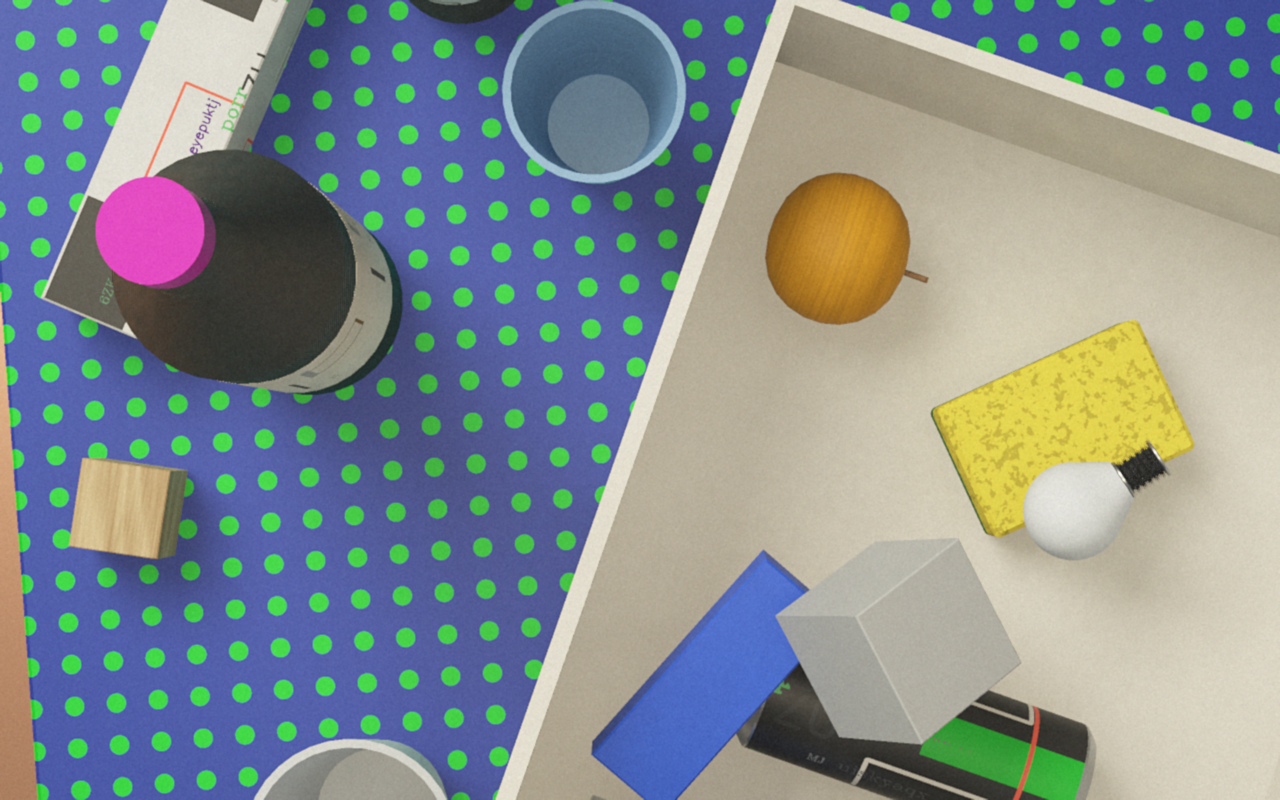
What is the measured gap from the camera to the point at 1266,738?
917mm

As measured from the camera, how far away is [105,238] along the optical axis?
62.3 centimetres

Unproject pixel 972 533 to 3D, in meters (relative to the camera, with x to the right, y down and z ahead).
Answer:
(0.135, 0.054, 0.919)

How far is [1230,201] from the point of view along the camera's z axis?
883 millimetres

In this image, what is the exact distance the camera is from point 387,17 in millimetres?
927

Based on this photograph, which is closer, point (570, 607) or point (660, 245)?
point (570, 607)

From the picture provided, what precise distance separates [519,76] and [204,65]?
13.1 cm

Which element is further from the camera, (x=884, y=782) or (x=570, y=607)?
(x=884, y=782)

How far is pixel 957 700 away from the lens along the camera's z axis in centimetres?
80.1

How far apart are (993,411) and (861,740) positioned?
140 millimetres

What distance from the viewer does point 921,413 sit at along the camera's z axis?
36.21 inches

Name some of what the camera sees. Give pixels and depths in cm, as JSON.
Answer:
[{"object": "cup", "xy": [594, 91], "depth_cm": 92.2}, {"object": "block", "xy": [899, 640], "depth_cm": 79.1}]

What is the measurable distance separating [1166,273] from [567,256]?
0.804 feet

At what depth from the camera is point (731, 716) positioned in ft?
2.77

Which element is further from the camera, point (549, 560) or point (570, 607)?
point (549, 560)

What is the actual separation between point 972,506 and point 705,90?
20.2 cm

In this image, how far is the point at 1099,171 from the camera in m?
0.92

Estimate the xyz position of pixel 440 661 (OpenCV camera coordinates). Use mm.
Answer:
(-81, 107, 921)
